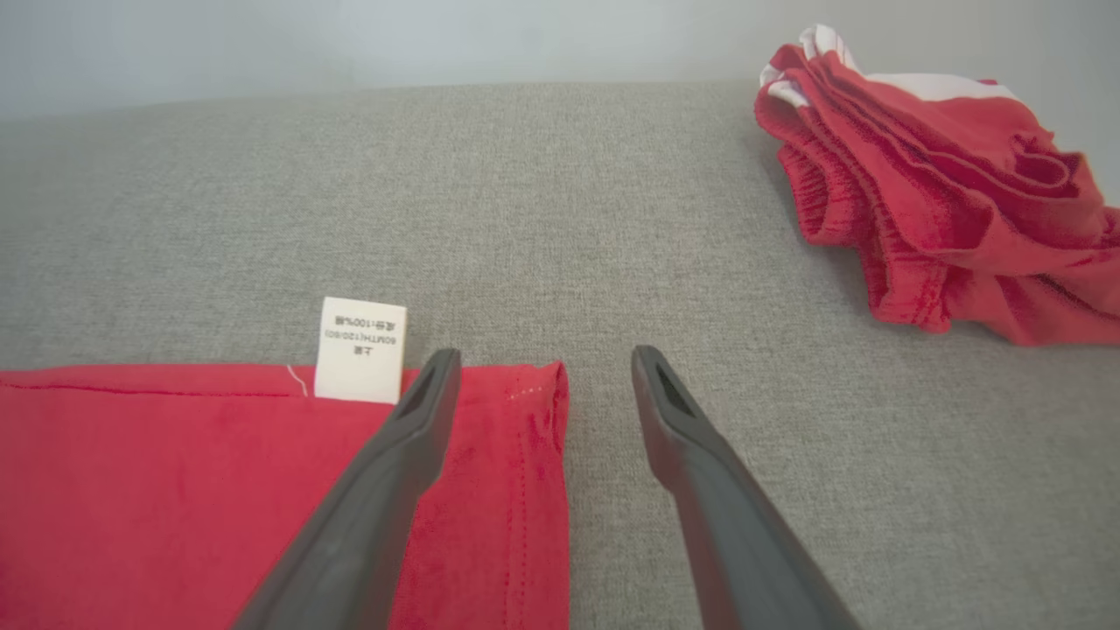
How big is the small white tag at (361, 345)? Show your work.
Physical span ≈ 3.2 cm
Opposite edges: (355, 400), (366, 302)
Span in pixels = sqrt((366 - 355)^2 + (400 - 302)^2) = 99 px
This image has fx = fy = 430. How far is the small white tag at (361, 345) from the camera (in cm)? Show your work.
Depth = focal length * physical span / span in pixels = 430 * 3.2 / 99 = 13.9 cm
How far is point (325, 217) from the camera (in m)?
0.19
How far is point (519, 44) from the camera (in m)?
0.37
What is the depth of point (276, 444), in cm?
13.5
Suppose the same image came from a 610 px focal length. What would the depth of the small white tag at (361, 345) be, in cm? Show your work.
Depth = focal length * physical span / span in pixels = 610 * 3.2 / 99 = 19.7 cm
